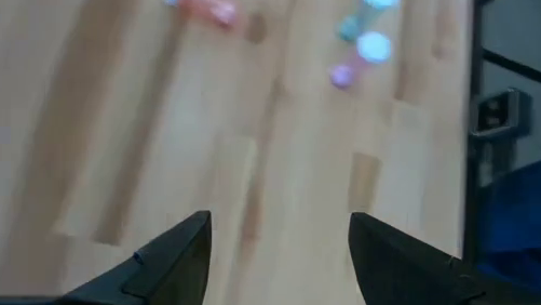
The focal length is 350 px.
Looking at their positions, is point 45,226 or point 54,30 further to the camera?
point 54,30

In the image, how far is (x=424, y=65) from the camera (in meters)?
0.40

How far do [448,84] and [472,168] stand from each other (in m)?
0.10

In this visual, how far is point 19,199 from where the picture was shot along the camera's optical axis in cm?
23.9

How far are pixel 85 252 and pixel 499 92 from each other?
0.41 metres

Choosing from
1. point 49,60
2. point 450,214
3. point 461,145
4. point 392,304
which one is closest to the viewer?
point 392,304

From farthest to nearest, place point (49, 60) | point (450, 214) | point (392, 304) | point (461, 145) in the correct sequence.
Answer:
1. point (461, 145)
2. point (450, 214)
3. point (49, 60)
4. point (392, 304)

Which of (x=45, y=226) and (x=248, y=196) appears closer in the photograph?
(x=45, y=226)

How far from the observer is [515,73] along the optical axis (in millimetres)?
1803

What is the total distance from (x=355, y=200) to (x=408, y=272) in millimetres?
260

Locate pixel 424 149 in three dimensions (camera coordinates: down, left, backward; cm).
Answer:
(-0.2, -15.9, -36.9)

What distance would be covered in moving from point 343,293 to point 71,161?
24.8 cm

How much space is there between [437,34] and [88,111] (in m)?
0.38

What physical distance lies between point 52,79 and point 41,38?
0.04 metres

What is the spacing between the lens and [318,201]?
0.32 m

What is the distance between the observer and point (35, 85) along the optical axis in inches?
10.29

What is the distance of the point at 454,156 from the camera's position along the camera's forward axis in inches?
14.93

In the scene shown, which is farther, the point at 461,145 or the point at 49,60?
the point at 461,145

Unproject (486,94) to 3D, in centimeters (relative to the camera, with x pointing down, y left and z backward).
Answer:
(-6.1, -23.1, -38.5)

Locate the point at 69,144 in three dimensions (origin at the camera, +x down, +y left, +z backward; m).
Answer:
(-0.006, 0.153, -0.259)

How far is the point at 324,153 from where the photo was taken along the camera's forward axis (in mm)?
330

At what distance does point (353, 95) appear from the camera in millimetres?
356

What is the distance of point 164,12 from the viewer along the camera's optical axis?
312mm
